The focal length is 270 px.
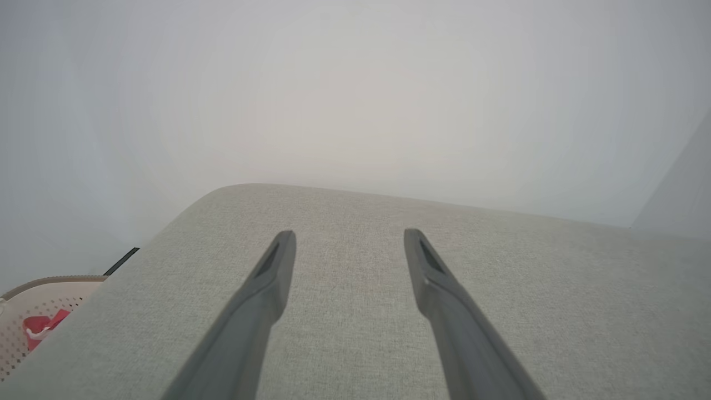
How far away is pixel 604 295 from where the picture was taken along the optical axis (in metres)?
0.291

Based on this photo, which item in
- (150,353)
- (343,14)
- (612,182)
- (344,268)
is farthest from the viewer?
(612,182)

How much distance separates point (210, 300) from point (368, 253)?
0.566 ft

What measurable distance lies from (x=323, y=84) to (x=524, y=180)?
19.85 inches

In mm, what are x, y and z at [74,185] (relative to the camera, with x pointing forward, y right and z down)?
(589, -634, -18)

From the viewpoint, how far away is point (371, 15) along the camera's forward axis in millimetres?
471

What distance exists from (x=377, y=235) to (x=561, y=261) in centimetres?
23.4

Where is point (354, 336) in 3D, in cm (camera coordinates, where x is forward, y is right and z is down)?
(23.7, 0.1, 12.6)

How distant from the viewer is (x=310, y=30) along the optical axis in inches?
19.08

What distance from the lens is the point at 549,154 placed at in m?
0.598

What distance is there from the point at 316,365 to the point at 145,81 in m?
0.635

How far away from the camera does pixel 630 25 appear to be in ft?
1.491

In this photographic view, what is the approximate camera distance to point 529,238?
0.374 m

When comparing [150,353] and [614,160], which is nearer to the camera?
[150,353]

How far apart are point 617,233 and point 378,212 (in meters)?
0.382

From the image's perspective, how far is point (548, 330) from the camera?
0.826 ft

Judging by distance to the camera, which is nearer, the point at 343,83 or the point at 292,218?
the point at 292,218

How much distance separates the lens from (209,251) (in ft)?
1.039

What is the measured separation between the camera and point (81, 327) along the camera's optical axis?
0.224 metres

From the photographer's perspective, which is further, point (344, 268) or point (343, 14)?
point (343, 14)

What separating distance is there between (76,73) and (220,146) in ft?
1.066

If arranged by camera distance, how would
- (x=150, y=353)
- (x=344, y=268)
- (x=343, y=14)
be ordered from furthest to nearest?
(x=343, y=14), (x=344, y=268), (x=150, y=353)

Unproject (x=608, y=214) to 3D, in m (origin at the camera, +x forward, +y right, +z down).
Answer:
(0.669, 0.653, 0.054)
